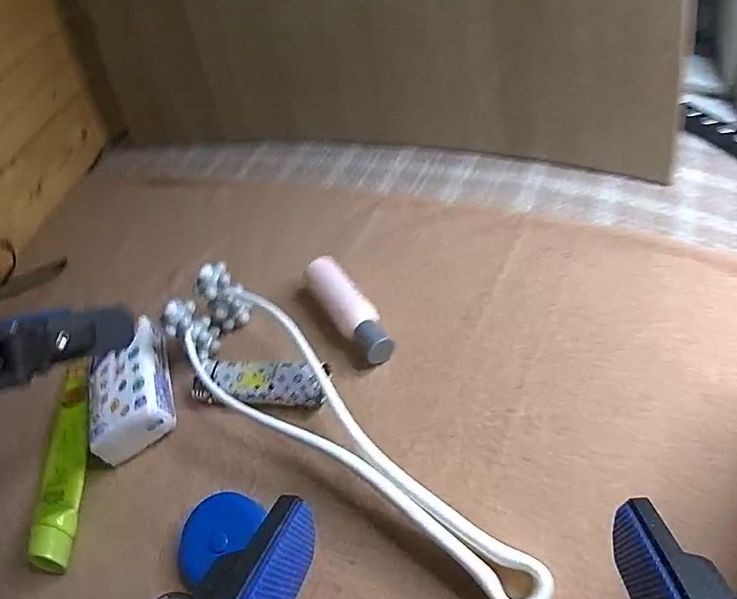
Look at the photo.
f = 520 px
(1) What's the z-distance of the point at 724,392 from the camera? Answer in a sentence.
Solution: The camera sees the point at 724,392 at a depth of 7.4 in.
(2) From where this photo was taken, how far away is the point at 34,540? Answer in a sentence.
Solution: The camera is separated from the point at 34,540 by 9.1 in.
(3) What's the camera depth reading for the point at 517,68? Answer in a sentence.
Solution: The picture puts the point at 517,68 at a depth of 11.2 in.
(4) What's the depth to the point at 307,29? Answer in a sentence.
Solution: From the look of it, the point at 307,29 is 13.6 in from the camera.
